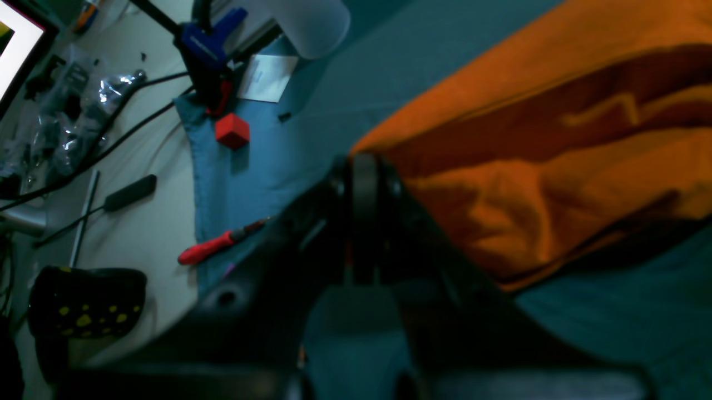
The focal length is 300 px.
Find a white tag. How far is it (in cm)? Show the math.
Position in the image: (270, 68)
Edge pixels: (256, 100), (276, 55)
Span in the image = √((276 - 256)² + (100 - 55)²) = 49 px
Real span ≈ 6.9 cm
Distance = focal length · real span / span in the image = 300 · 6.9 / 49 = 42.2 cm
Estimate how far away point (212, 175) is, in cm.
40.3
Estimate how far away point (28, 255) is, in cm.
58.3
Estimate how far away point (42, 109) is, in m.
0.64
